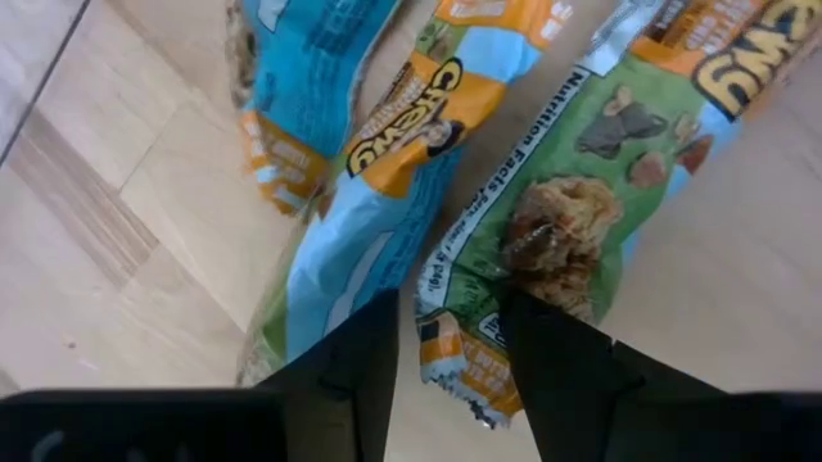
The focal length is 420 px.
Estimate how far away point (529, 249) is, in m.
0.089
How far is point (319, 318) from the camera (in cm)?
9.4
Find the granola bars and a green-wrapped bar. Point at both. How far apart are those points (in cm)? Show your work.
Granola bars: pixel (515, 220), depth: about 9.0 cm
Green-wrapped bar: pixel (552, 220), depth: about 8.7 cm
Gap in the image plane: about 0.7 cm
Depth gap = 9.0 - 8.7 = 0.3 cm
Total distance = sqrt(gap in the image plane^2 + depth gap^2) = sqrt(0.7^2 + 0.3^2) = 0.8 cm
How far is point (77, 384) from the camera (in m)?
0.147
